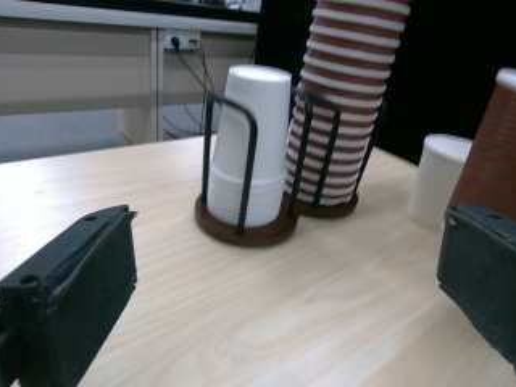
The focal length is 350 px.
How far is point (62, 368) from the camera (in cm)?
6.2
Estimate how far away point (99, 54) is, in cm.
146.4
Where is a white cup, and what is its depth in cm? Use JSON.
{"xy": [445, 149], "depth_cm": 37.0}
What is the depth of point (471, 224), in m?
0.080
